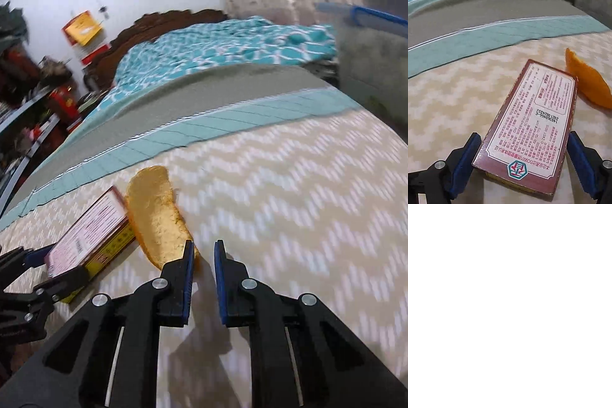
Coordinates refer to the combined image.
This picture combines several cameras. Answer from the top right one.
[INFO] width (the box at (x=531, y=124)): 56mm
[INFO] farther from camera (the box at (x=531, y=124) vs the bed at (x=418, y=105)): The bed
